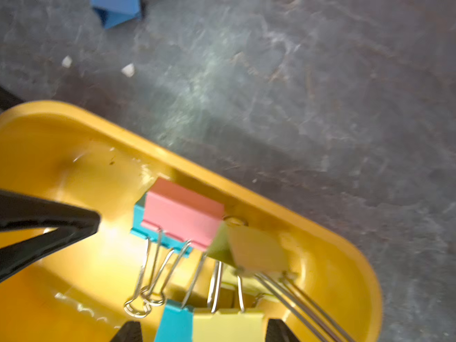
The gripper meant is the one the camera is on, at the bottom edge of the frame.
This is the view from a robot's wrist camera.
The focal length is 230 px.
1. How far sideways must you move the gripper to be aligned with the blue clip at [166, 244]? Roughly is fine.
3 centimetres to the left
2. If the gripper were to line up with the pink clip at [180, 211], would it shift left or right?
left
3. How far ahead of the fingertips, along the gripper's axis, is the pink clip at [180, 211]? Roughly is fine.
7 centimetres
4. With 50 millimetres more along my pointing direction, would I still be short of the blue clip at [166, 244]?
yes
